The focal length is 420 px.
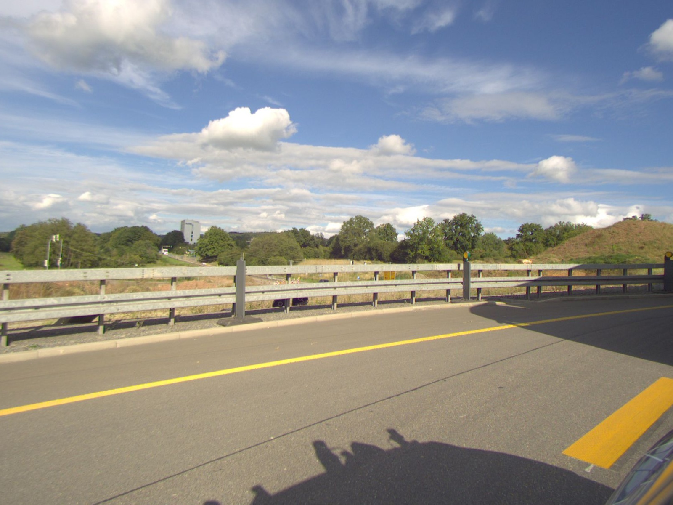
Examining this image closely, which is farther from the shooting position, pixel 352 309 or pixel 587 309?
pixel 587 309

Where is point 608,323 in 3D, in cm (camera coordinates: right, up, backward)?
(562, -142, -885)

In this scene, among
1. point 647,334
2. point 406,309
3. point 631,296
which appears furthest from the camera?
point 631,296

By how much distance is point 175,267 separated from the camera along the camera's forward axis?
25.3ft

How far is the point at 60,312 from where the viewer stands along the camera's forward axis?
6241mm

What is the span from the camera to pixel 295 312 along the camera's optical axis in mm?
9345

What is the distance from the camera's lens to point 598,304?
12306 millimetres

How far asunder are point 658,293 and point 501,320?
9.66 meters

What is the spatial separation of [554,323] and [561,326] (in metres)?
0.33

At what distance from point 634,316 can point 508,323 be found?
3574 millimetres

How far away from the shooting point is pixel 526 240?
1681cm

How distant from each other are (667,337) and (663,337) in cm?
6

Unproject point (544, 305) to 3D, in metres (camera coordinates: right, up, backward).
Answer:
(5.81, -1.42, -11.93)

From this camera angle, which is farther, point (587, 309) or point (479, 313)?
point (587, 309)

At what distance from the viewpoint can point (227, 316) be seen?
8.81 meters

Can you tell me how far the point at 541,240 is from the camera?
1767 cm

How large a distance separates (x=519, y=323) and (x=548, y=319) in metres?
0.91

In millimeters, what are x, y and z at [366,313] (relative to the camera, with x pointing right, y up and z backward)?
(704, -1369, -9878)

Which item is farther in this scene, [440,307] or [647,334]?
[440,307]

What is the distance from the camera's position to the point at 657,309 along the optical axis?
11.3 metres

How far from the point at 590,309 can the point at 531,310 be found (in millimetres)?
1618

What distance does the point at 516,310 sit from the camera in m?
10.8

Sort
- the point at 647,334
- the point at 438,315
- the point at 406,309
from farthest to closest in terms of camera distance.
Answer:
the point at 406,309, the point at 438,315, the point at 647,334
